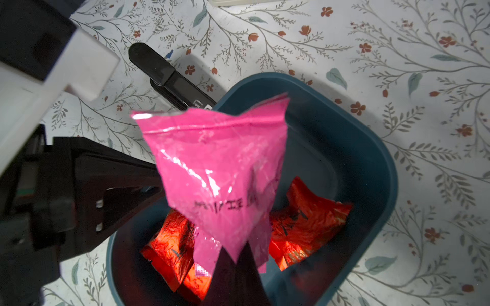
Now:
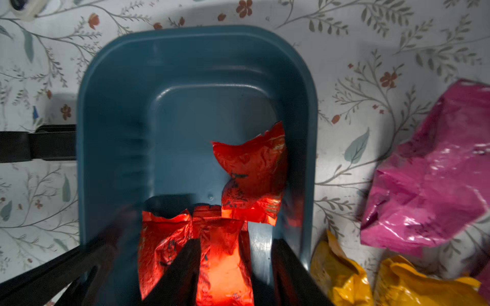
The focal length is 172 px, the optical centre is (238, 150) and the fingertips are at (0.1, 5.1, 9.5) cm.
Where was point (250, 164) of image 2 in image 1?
[313, 213]
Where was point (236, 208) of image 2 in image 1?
[270, 233]
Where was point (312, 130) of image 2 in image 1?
[373, 232]
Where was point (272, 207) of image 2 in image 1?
[295, 255]
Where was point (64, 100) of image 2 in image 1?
[195, 63]
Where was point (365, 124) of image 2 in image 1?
[395, 251]
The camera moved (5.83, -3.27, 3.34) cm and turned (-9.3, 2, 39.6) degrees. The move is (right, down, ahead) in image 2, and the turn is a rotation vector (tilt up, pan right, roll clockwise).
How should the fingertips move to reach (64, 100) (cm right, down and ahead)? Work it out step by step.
In image 1: (195, 63)
Lens distortion: small, but non-square pixels can throw off triangulation
Depth ≈ 20.6 cm
Right of the camera ≈ -20.9 cm
Down from the camera ≈ -5.6 cm
From the fingertips = (right, down, depth) - fingertips = (-20.9, -5.6, 20.6) - (0.1, 5.1, 9.5) = (-21.0, -10.7, 11.1) cm
Would closing now pinch that exact spot? no
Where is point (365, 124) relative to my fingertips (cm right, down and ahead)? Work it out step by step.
In image 1: (395, 251)
Lens distortion: small, but non-square pixels can throw off triangulation
Depth ≈ 15.5 cm
Right of the camera ≈ 11.5 cm
Down from the camera ≈ -2.2 cm
From the fingertips = (right, down, depth) - fingertips = (11.5, -2.2, 15.5) - (0.1, 5.1, 9.5) = (11.4, -7.3, 6.0) cm
Would closing now pinch that exact spot? no
